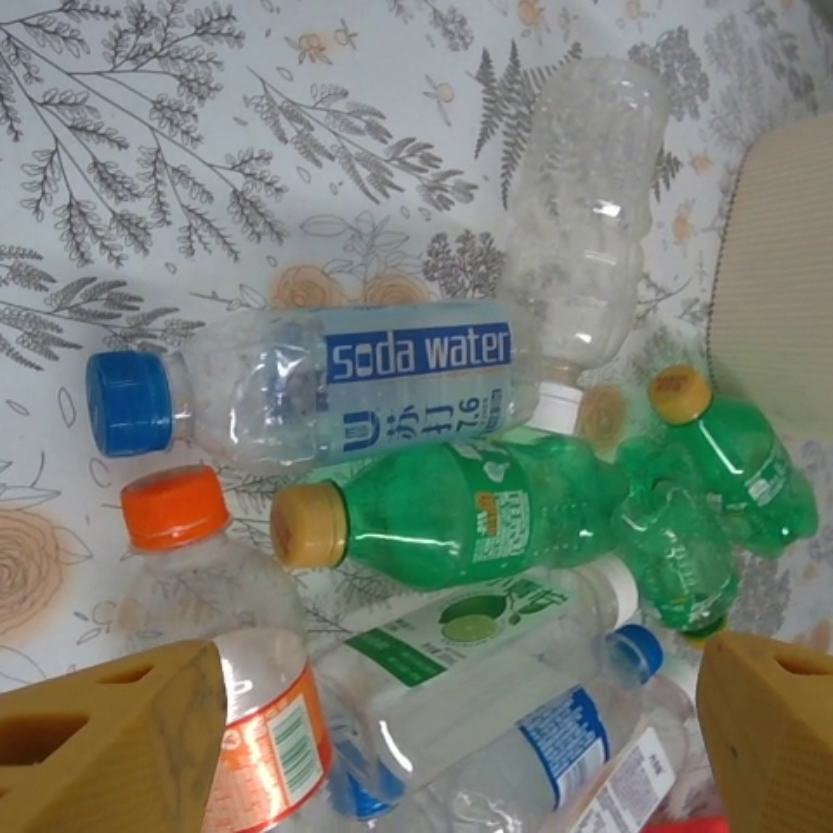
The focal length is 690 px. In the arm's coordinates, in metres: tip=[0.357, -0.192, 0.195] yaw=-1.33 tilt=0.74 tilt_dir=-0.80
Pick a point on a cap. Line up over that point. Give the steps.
Cap: at (125, 380)
Spot straight below the gripper: (171, 505)
Error right in the picture ≈ -0.010 m
Error up in the picture ≈ 0.038 m
Picture right, in the arm's axes = (cos(yaw), sin(yaw)) = (cos(-1.33), sin(-1.33)) = (0.238, -0.971)
Picture up, in the arm's axes = (-sin(yaw), cos(yaw)) = (0.971, 0.238)
Move = error right × picture right + error up × picture up = -0.010 × (0.238, -0.971) + 0.038 × (0.971, 0.238) = (0.035, 0.019) m
Target = tip + move = (0.357, -0.192) + (0.035, 0.019) = (0.392, -0.173) m
Distance to move = √(0.035² + 0.019²) = 0.040 m
Lined up to begin with (within 0.02 m)? 0.040 ≥ 0.02, so no
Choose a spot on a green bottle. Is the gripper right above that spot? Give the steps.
Green bottle: at (460, 512)
Spot straight below the gripper: (171, 505)
Error right in the picture ≈ 0.100 m
Error up in the picture ≈ -0.016 m
Picture right, in the arm's axes = (cos(yaw), sin(yaw)) = (cos(-1.33), sin(-1.33)) = (0.238, -0.971)
Picture up, in the arm's axes = (-sin(yaw), cos(yaw)) = (0.971, 0.238)
Move = error right × picture right + error up × picture up = 0.100 × (0.238, -0.971) + (-0.016) × (0.971, 0.238) = (0.008, -0.101) m
Target = tip + move = (0.357, -0.192) + (0.008, -0.101) = (0.365, -0.293) m
Distance to move = √(0.008² + (-0.101)²) = 0.101 m
Lined up (within 0.02 m)? 0.101 ≥ 0.02, so no
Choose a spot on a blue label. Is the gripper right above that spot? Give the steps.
Blue label: at (564, 729)
Spot straight below the gripper: (171, 505)
Error right in the picture ≈ 0.168 m
Error up in the picture ≈ -0.132 m
Picture right, in the arm's axes = (cos(yaw), sin(yaw)) = (cos(-1.33), sin(-1.33)) = (0.238, -0.971)
Picture up, in the arm's axes = (-sin(yaw), cos(yaw)) = (0.971, 0.238)
Move = error right × picture right + error up × picture up = 0.168 × (0.238, -0.971) + (-0.132) × (0.971, 0.238) = (-0.088, -0.195) m
Target = tip + move = (0.357, -0.192) + (-0.088, -0.195) = (0.269, -0.387) m
Distance to move = √((-0.088)² + (-0.195)²) = 0.214 m
Lined up (within 0.02 m)? 0.214 ≥ 0.02, so no
